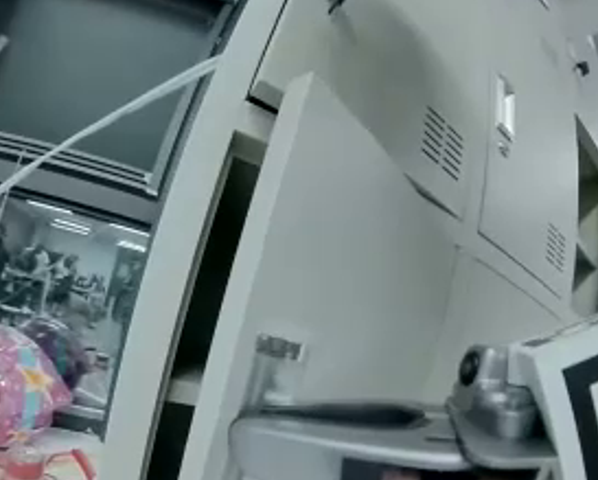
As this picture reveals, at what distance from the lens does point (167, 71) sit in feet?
3.572

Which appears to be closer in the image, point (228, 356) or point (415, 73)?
point (228, 356)

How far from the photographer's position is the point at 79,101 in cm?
98.0

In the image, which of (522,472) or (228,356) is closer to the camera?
(522,472)

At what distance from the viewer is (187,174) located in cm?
24.2

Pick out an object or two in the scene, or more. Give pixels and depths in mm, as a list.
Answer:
- pink helmet [1, 380]: 471 mm

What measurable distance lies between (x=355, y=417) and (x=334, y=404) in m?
0.014

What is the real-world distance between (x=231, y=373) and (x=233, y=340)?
0.052ft

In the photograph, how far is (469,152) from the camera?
0.390 meters

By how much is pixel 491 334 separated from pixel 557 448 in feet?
1.109

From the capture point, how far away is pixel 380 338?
23.9 centimetres

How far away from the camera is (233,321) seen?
0.152 meters

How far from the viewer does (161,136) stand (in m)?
1.018

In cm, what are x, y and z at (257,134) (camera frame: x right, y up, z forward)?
(-3.2, 8.4, 26.8)

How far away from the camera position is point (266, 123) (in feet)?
0.898

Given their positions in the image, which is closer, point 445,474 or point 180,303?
point 445,474

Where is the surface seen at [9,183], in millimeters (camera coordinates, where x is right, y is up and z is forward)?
(-523, 140, 503)

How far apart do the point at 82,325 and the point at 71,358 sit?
0.377 ft
